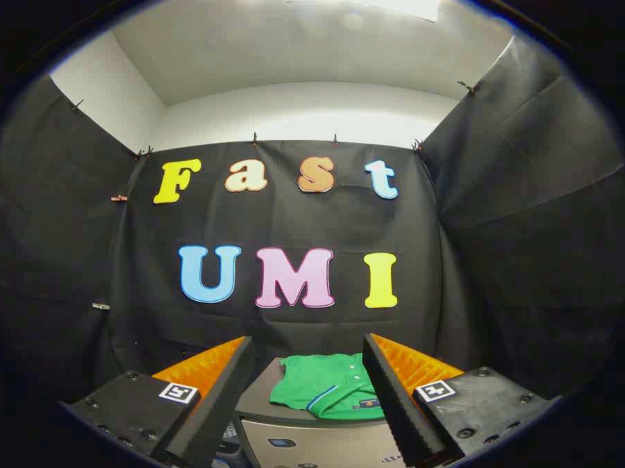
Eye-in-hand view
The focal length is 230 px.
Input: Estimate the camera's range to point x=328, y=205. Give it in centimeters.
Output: 113.2 cm
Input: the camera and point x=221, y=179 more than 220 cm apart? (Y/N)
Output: N
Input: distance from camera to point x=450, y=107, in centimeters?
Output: 242.6 cm
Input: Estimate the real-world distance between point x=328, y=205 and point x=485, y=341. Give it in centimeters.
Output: 104.7 cm
